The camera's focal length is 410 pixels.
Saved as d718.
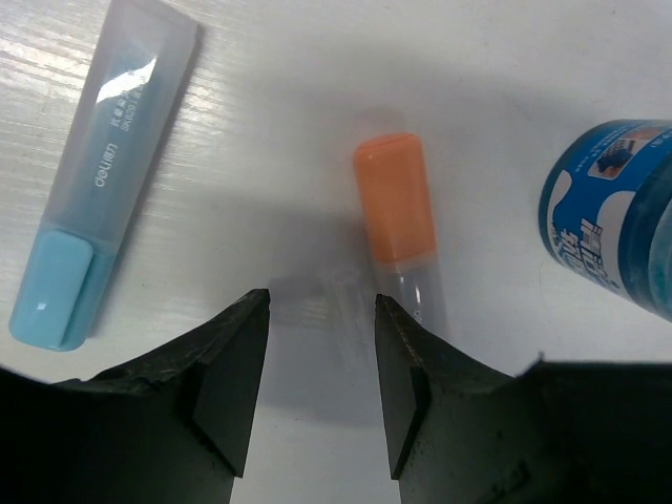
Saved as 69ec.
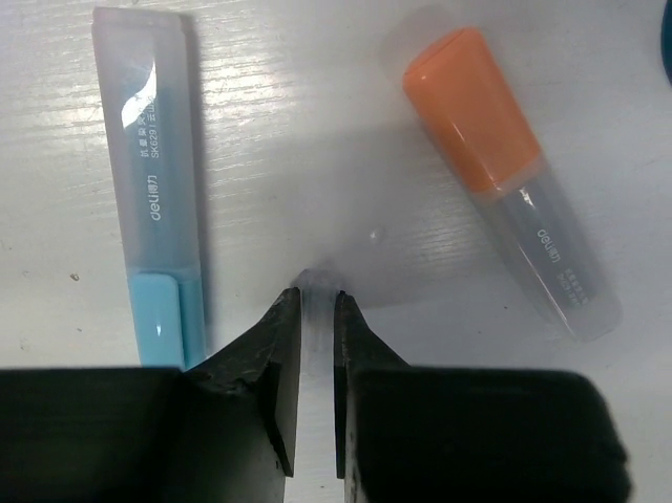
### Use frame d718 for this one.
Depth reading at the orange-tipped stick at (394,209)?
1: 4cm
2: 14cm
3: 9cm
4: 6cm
2: 14cm

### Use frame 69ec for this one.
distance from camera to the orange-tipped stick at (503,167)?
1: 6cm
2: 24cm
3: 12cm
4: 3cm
3: 12cm

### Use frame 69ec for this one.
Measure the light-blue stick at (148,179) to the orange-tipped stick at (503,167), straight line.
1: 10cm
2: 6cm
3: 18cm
1: 10cm

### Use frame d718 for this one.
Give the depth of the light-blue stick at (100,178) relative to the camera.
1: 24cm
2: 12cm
2: 12cm

